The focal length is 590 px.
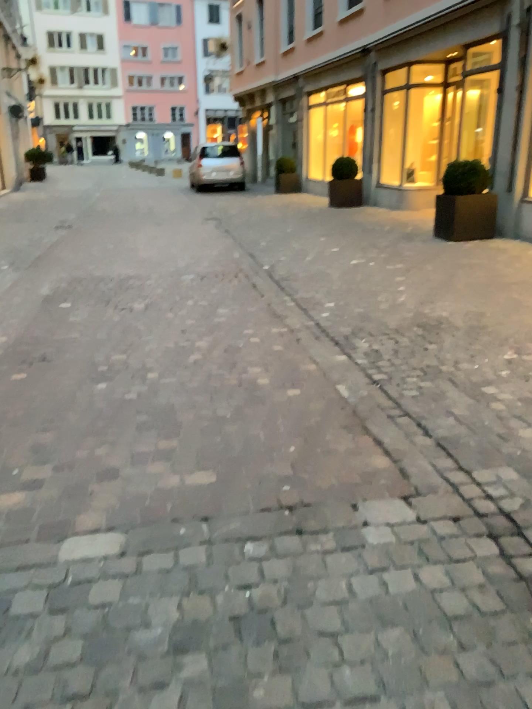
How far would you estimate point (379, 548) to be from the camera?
77.9 inches

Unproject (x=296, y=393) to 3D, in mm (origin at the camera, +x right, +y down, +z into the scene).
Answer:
(173, 254, 3240)

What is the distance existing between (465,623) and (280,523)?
685 millimetres

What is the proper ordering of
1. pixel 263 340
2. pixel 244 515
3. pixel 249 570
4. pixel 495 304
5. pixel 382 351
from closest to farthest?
pixel 249 570, pixel 244 515, pixel 382 351, pixel 263 340, pixel 495 304

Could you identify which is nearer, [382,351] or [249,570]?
[249,570]

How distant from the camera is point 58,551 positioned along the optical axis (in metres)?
1.98

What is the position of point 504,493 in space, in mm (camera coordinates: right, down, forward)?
(918, 561, 2277)

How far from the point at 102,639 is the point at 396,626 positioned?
2.66ft

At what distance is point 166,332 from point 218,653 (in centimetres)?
300

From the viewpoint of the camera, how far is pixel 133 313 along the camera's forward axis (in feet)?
16.1

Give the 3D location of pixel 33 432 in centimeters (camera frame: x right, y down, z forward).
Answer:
(-111, 41, 284)

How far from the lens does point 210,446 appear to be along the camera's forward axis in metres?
2.67

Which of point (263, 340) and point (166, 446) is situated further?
point (263, 340)

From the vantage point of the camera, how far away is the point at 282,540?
2.01 metres

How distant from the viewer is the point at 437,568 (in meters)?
1.89

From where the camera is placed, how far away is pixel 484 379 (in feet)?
11.1

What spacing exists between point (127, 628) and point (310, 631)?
51cm

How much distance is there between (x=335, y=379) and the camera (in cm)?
345

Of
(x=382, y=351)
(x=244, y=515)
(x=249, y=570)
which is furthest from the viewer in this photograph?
(x=382, y=351)

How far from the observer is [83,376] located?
351cm

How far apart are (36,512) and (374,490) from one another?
4.20ft

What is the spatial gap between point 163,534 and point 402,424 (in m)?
1.35
